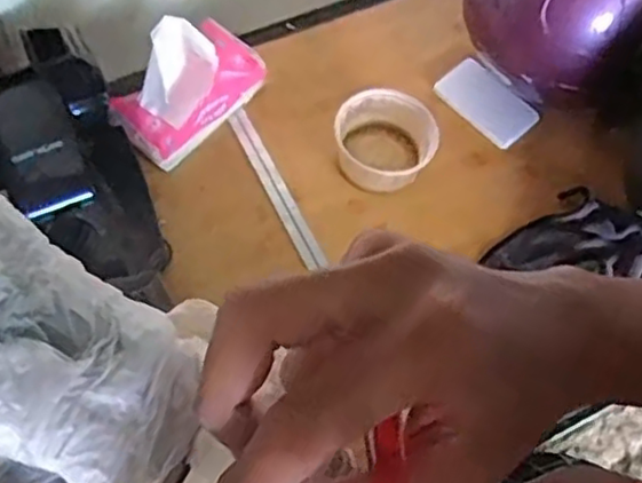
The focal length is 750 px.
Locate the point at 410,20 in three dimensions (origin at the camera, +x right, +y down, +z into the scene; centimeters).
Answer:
(11.7, -28.9, 97.5)

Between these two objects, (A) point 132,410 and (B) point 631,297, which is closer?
(A) point 132,410

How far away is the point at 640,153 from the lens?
70.9cm

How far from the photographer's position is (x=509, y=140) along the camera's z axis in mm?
903

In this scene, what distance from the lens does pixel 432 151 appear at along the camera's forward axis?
2.687ft

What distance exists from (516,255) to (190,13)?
1.707 ft

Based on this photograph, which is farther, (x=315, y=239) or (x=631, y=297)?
(x=315, y=239)

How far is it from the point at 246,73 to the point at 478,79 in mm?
286

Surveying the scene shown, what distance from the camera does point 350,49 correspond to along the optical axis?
3.154 ft

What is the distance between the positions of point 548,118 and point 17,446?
0.821 meters

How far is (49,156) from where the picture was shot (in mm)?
793

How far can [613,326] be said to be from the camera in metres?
0.282

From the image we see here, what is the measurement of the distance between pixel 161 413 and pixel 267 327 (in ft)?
0.173

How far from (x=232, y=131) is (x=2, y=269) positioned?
68.0 centimetres

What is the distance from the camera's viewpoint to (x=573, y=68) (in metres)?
0.781

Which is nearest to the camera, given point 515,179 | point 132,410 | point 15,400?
point 15,400

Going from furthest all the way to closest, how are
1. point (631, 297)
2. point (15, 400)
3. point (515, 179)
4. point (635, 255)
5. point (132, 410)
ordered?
1. point (515, 179)
2. point (635, 255)
3. point (631, 297)
4. point (132, 410)
5. point (15, 400)

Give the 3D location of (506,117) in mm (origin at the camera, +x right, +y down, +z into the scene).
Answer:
(227, -152, 909)

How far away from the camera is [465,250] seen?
867mm

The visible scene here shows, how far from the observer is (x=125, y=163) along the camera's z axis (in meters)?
0.823

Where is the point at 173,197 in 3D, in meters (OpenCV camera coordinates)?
(-0.167, -0.050, 0.849)

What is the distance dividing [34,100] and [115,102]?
0.086m
